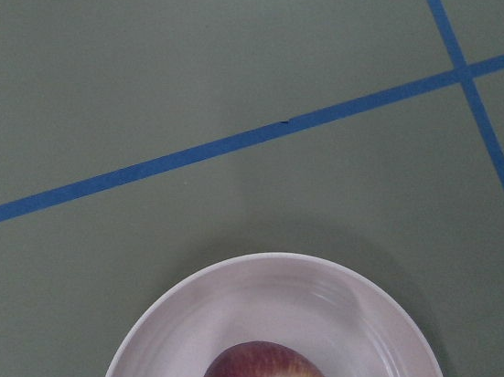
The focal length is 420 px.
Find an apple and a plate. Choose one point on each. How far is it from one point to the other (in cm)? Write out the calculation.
Apple: at (252, 372), depth ≈ 20.6 cm
Plate: at (303, 303), depth ≈ 25.7 cm
Difference across the image ≈ 4.0 cm
Depth difference = 25.7 - 20.6 = 5.1 cm
Distance = sqrt(difference across the image^2 + depth difference^2) = sqrt(4.0^2 + 5.1^2) = 6.5 cm
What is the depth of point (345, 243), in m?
0.273
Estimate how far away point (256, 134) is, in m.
0.280
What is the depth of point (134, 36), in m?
0.282
